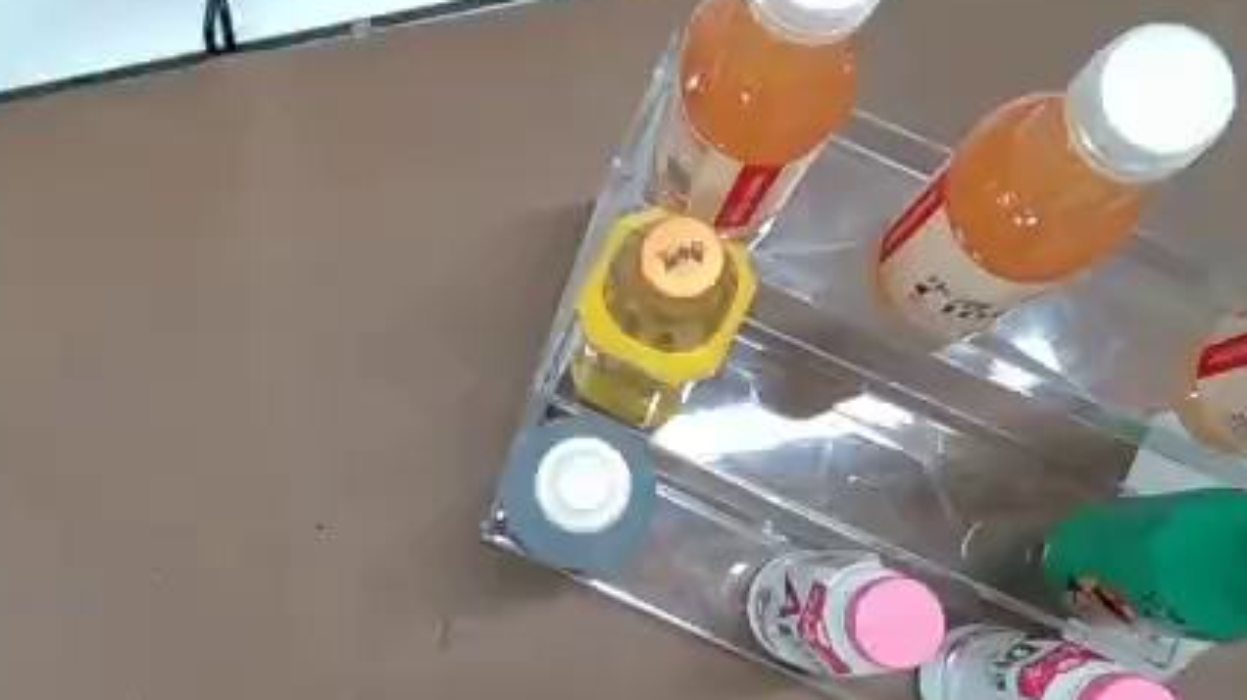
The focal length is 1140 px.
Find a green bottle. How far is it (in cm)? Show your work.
Pixel: (1210, 563)
Edge pixels: (1244, 492), (1244, 636)
Size in pixels = 636 - 492 = 144 px
Actual size: about 5.8 cm
Depth = focal length * actual size / size in pixels = 1140 * 5.8 / 144 = 45.9 cm
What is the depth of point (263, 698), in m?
0.683
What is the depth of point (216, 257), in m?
0.705
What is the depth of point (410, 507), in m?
0.690
